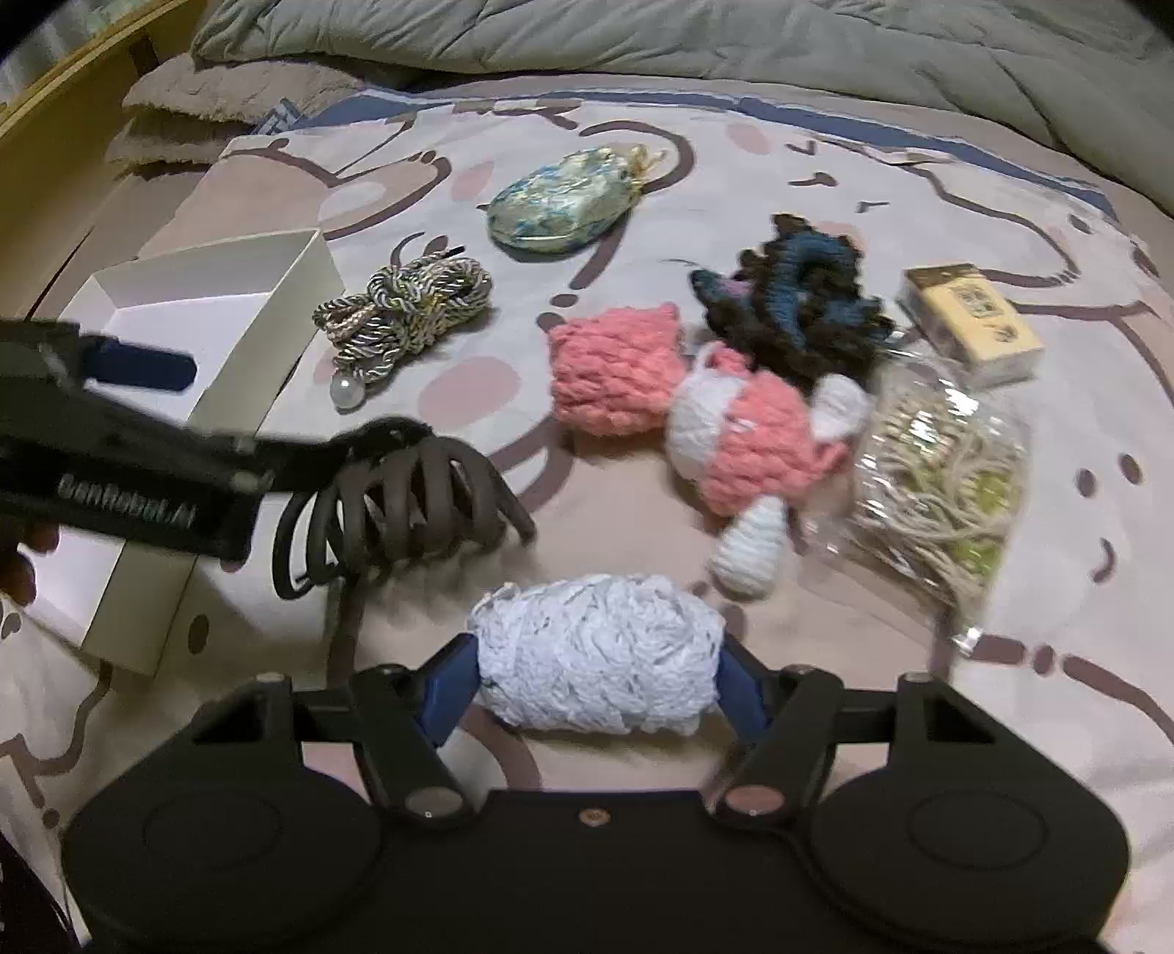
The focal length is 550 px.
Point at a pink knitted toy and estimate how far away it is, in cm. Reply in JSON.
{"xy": [743, 435], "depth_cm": 17.2}
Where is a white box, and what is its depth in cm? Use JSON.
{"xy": [234, 303], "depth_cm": 30.7}
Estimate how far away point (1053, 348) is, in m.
0.222
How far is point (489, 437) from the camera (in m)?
0.228
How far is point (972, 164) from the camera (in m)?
0.314
